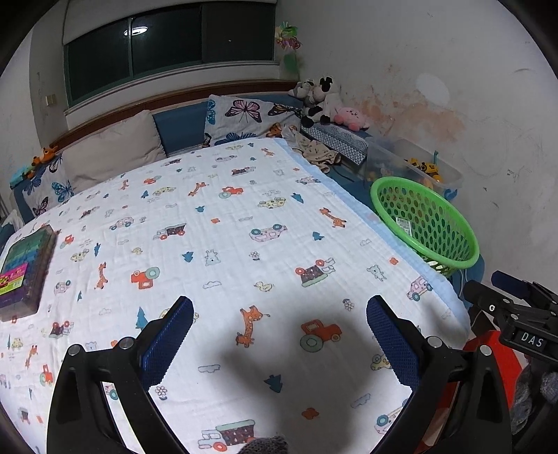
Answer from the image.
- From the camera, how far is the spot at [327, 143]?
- approximately 116.1 centimetres
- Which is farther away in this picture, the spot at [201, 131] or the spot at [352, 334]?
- the spot at [201, 131]
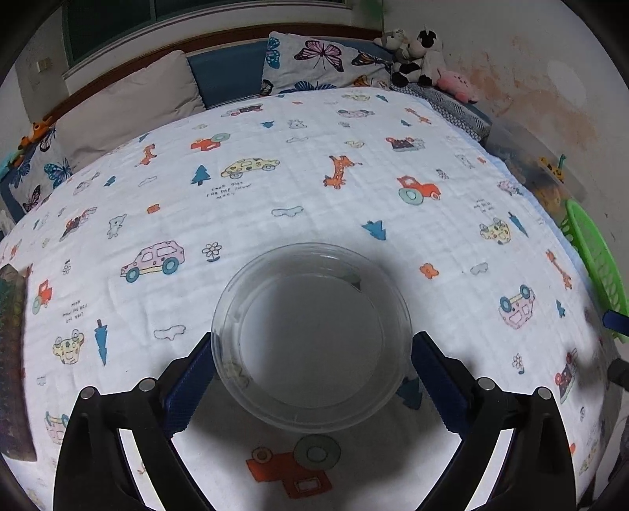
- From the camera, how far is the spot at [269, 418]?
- approximately 9.7 centimetres
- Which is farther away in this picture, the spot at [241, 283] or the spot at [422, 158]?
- the spot at [422, 158]
